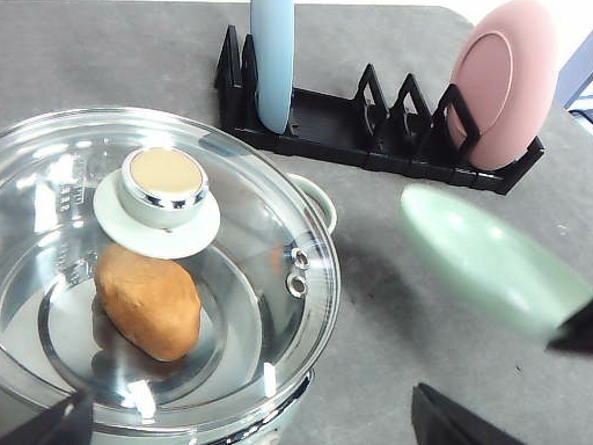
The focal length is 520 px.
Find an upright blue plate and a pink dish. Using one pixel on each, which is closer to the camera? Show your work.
Upright blue plate: at (271, 56), depth ≈ 51.3 cm
Pink dish: at (506, 78), depth ≈ 60.3 cm
Depths: 51.3 < 60.3
Closer to the camera: upright blue plate
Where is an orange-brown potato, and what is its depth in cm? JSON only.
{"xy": [149, 300], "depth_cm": 33.7}
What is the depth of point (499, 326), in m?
0.570
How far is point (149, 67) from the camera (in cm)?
66.9
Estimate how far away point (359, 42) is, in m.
0.879
